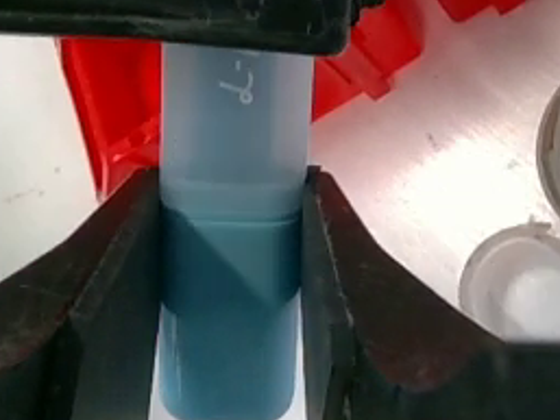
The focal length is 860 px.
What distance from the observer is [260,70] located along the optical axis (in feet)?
0.421

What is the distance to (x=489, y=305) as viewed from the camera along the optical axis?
342 millimetres

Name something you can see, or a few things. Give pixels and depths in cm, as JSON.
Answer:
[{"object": "light-blue stick", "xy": [238, 136], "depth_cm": 13.2}]

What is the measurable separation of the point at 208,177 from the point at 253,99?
0.015 meters

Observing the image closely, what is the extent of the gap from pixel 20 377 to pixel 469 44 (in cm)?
34.4

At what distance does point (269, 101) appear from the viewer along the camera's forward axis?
13.1cm

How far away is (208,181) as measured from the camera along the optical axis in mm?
135

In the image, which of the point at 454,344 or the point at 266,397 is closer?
the point at 454,344

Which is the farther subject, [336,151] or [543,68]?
[336,151]

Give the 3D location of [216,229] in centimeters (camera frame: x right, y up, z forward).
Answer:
(-1.0, -0.3, 13.8)

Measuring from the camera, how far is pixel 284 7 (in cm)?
11.4

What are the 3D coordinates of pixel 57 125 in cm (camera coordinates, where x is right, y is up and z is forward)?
(-12.9, 4.9, 49.1)

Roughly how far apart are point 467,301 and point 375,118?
0.099 metres

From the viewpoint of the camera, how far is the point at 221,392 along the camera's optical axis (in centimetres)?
15.1

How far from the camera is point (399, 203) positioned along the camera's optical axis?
378 mm

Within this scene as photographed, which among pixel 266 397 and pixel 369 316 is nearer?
pixel 369 316

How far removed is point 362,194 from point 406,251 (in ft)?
0.110

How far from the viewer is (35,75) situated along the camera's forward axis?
51.2 cm
